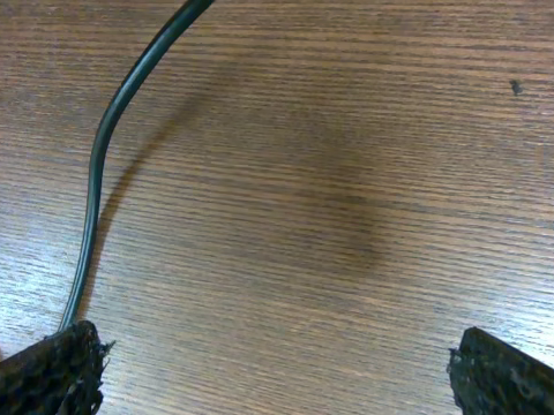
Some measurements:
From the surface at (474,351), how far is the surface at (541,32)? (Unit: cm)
9.7cm.
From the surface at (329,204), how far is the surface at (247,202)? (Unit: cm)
3.1cm.
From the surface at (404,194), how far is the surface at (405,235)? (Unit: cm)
1.4cm.
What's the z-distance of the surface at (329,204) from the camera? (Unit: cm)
13.4cm.
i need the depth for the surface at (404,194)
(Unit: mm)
128mm.
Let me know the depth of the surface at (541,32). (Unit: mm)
112mm.
